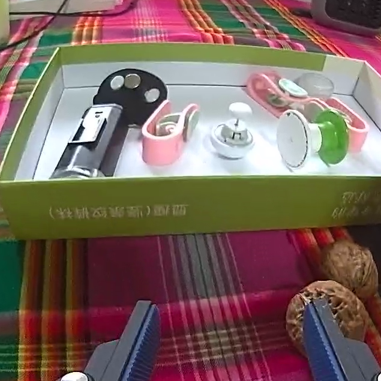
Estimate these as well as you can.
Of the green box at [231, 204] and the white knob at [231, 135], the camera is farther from the white knob.
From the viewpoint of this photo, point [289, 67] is 0.268m away.
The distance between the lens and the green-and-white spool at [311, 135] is 0.194m.
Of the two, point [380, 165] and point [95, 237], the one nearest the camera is point [95, 237].
